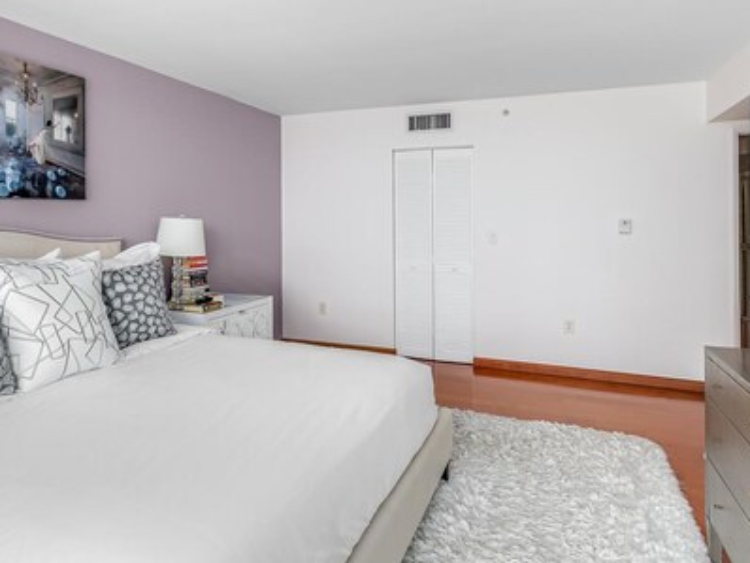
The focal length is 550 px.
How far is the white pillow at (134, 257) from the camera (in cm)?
319.9
